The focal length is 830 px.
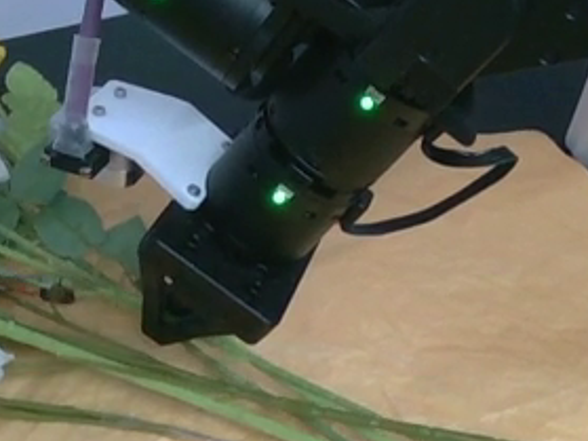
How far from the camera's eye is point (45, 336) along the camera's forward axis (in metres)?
0.420

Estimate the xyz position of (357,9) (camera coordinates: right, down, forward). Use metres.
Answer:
(0.022, -0.070, 0.277)

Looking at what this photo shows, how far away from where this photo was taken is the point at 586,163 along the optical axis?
61.4 cm

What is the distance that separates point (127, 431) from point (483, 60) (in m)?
0.261

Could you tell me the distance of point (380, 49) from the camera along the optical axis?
266mm

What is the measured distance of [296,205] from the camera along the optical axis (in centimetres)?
33.2

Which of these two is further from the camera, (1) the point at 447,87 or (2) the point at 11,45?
(2) the point at 11,45

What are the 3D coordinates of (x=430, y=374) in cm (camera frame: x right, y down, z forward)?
(7.6, 8.5, 45.3)

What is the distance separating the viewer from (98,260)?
45.8 centimetres

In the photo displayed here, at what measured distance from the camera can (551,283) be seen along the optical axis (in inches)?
20.37

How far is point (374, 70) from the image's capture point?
272 mm

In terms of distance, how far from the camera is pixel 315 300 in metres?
0.487

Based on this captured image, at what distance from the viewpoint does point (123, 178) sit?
374 mm

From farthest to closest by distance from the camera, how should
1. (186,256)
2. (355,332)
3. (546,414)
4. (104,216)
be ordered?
(104,216) → (355,332) → (546,414) → (186,256)

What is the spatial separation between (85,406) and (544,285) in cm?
28.5

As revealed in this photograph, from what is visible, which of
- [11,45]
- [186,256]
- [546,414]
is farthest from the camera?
[11,45]

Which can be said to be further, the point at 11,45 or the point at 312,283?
the point at 11,45

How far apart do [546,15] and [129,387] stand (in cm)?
28.3

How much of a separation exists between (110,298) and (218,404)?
0.271ft

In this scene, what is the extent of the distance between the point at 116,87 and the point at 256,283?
10.9 cm

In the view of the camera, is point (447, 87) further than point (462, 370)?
No

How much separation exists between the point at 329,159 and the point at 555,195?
12.39 inches

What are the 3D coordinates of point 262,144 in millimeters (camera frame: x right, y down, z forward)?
(-12, -30, 329)
